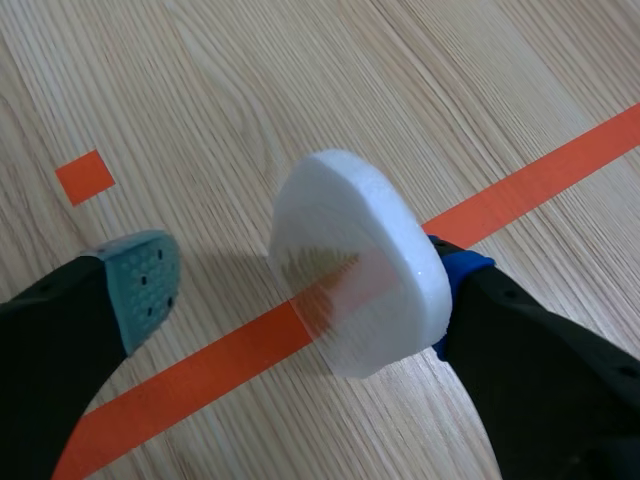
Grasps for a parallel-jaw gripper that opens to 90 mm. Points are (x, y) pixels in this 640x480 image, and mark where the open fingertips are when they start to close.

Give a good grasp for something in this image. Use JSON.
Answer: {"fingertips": [[246, 298], [449, 219]]}

